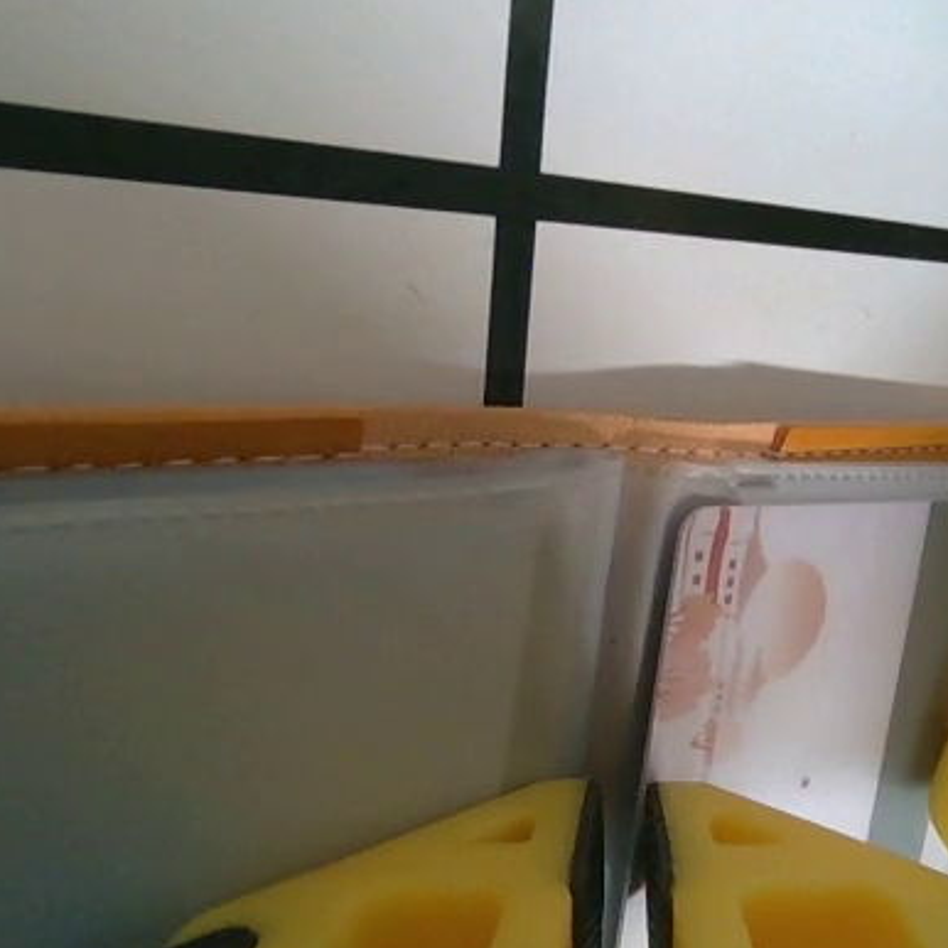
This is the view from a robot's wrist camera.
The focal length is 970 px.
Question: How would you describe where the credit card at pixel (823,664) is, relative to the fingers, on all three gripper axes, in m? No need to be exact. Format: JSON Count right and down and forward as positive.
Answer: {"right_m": 0.02, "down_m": -0.01, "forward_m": 0.02}

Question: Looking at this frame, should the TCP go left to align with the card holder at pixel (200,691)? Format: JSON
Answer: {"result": true}

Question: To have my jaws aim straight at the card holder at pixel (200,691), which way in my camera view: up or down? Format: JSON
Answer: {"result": "up"}

